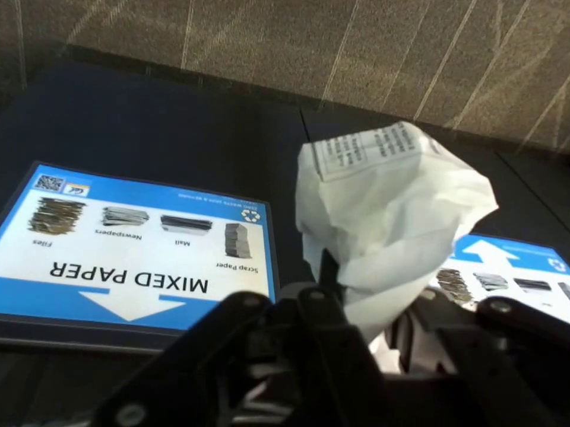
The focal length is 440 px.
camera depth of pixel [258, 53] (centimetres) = 89.0
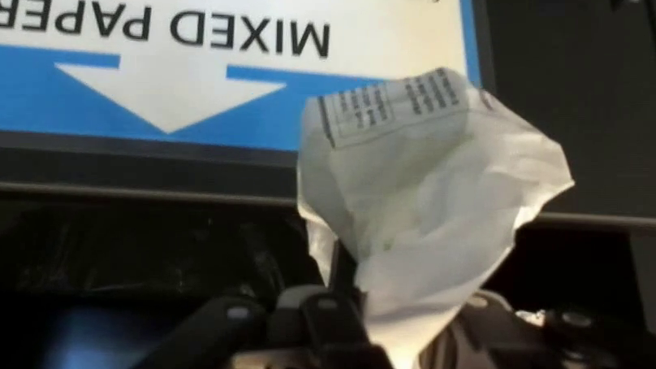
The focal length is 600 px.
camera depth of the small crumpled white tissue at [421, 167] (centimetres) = 13.3
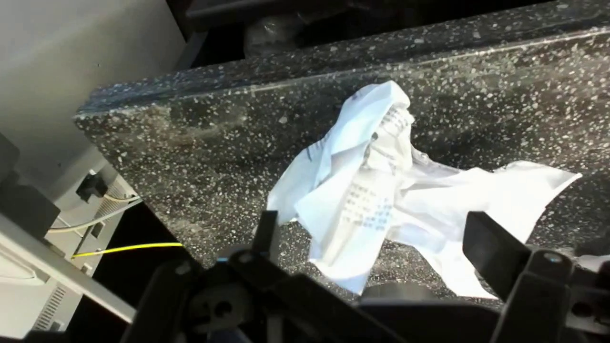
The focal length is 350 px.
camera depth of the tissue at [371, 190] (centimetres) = 15.6
